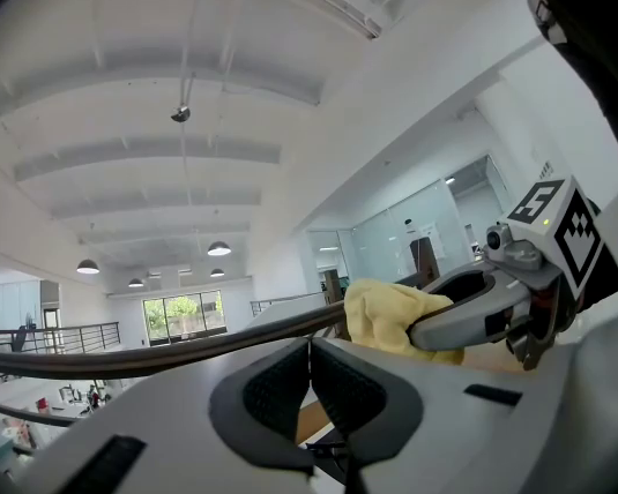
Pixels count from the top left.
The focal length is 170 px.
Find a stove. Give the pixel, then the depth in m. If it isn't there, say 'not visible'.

not visible

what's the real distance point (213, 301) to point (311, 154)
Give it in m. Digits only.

5.81

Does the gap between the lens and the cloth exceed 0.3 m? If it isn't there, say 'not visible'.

no

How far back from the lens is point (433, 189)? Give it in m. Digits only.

2.76

